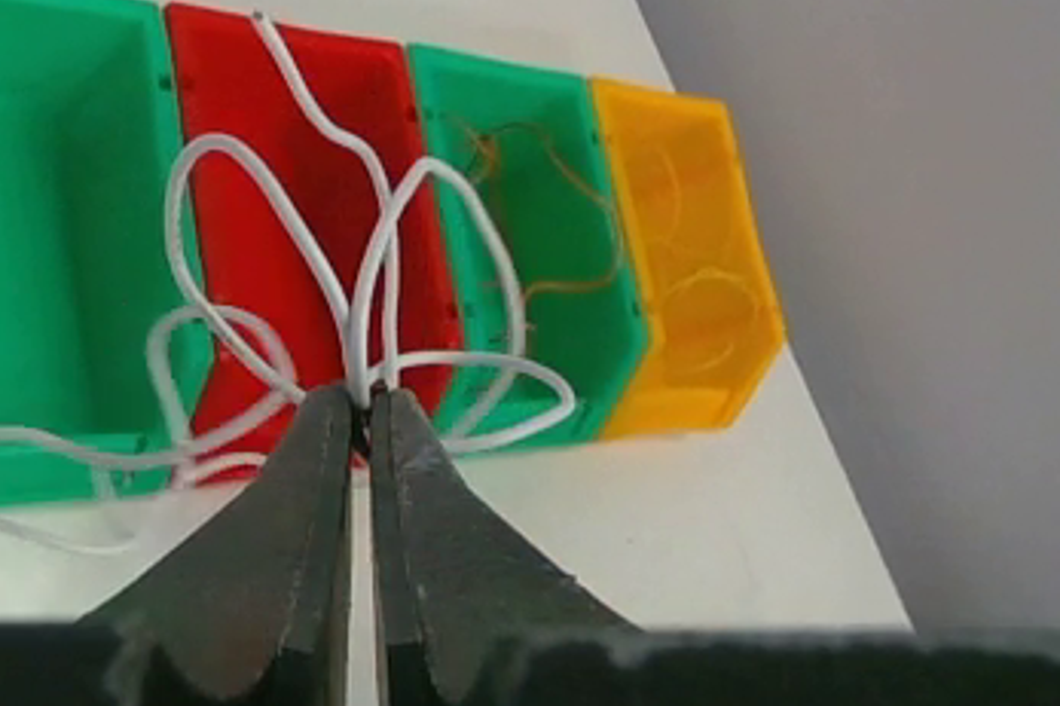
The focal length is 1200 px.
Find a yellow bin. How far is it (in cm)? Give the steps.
Position in the image: (710, 301)
Edge pixels: (684, 96), (693, 429)
Apparent span = sqrt((693 - 684)^2 + (429 - 96)^2) = 333 px
Physical span ≈ 18.2 cm
Distance from the camera = focal length * physical span / apparent span = 1200 * 18.2 / 333 = 65.6 cm
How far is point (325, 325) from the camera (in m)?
0.55
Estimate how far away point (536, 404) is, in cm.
57.3
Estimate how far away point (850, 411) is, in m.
0.83
